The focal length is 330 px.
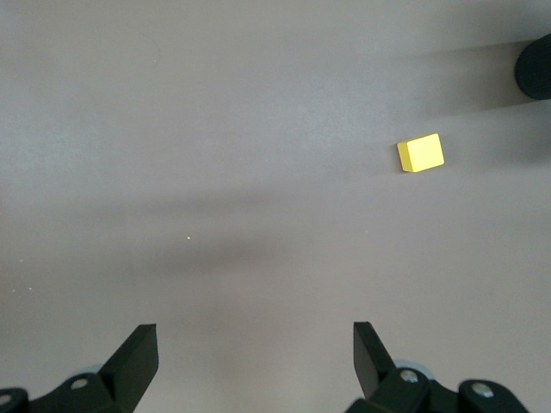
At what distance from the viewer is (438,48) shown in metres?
0.534

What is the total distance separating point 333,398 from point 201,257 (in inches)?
14.51

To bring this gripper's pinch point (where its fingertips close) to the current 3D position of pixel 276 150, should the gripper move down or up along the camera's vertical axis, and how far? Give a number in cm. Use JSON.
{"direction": "up", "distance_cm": 15.7}

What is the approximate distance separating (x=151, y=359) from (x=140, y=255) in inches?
19.26

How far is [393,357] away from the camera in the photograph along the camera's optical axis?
0.614 metres

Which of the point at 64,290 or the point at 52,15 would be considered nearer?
the point at 52,15

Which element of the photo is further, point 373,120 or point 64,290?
point 64,290

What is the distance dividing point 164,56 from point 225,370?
570mm

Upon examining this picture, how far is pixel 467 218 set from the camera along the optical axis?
57.3 cm

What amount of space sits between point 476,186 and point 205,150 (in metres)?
0.467

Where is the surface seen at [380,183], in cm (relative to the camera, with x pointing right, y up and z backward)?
(17.6, 4.1, -56.8)

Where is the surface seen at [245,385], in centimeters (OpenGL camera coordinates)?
(-6.1, -33.7, -62.9)

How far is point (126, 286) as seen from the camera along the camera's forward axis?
23.84 inches

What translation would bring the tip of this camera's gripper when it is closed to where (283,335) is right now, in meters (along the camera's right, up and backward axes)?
(0.022, -0.175, -0.448)

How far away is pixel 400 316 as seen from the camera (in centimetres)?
60.2

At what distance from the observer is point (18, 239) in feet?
1.957

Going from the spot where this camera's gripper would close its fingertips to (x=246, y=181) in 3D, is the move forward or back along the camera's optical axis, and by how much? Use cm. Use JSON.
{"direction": "forward", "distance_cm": 40.8}

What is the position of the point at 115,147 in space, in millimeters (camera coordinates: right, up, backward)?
(-278, 104, -569)

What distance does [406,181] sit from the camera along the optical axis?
567mm

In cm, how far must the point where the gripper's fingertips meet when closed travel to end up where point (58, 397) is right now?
8.5

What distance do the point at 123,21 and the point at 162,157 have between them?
227mm

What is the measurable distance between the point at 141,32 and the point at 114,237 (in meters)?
0.351

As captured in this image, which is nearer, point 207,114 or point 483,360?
point 207,114

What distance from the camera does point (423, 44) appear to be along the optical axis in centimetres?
53.4

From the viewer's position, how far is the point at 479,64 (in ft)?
1.759
